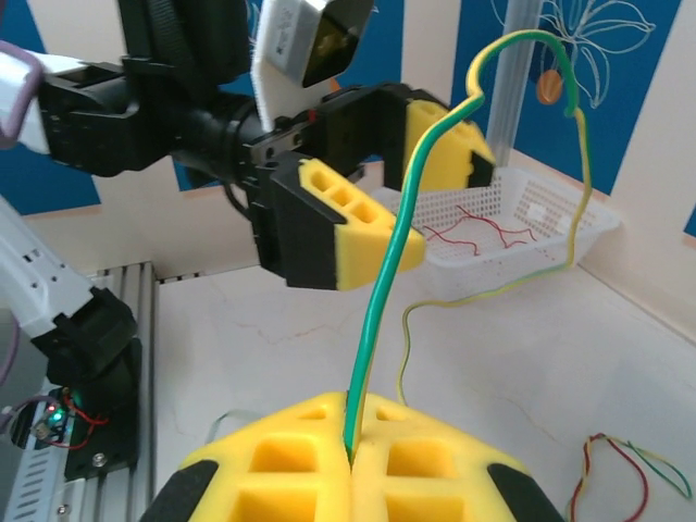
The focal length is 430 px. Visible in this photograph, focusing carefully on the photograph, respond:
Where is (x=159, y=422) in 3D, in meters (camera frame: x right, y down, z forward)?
(-0.218, 0.188, 0.495)

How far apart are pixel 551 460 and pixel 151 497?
417 mm

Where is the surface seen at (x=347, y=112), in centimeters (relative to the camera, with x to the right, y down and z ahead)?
(0.1, -8.1, 23.2)

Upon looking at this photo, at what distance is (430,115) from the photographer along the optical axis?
23.9cm

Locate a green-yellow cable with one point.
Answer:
(376, 315)

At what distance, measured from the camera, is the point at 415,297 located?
681mm

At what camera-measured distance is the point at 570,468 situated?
0.443 metres

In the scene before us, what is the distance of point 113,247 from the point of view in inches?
29.07

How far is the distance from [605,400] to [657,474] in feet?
0.302

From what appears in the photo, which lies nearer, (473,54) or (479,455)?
(479,455)

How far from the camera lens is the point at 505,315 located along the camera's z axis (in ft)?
2.107

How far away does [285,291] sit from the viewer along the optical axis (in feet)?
2.291

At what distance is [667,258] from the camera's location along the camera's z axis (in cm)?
62.4

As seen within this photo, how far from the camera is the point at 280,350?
1.928 feet

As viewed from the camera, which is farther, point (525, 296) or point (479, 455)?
point (525, 296)

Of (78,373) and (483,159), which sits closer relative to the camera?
(483,159)

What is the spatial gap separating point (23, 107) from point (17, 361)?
0.467 meters

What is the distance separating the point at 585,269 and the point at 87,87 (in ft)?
2.577
